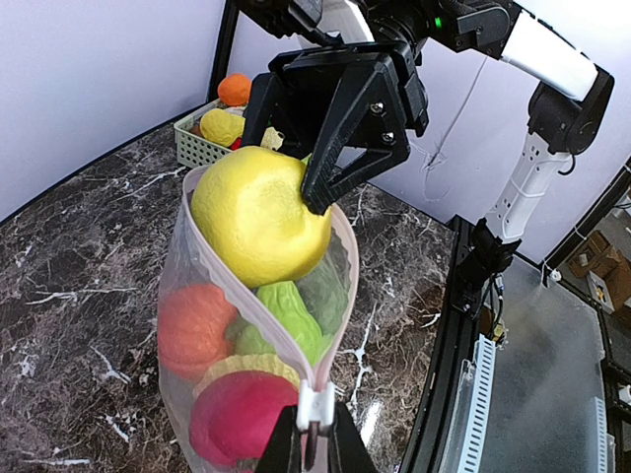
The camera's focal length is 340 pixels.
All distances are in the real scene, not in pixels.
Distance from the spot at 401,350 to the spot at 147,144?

631 mm

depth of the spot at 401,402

417 mm

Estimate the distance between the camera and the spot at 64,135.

491 mm

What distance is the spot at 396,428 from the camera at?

388 mm

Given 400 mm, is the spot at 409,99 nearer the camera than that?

yep

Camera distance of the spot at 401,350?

478 mm

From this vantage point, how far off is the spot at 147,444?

295 mm

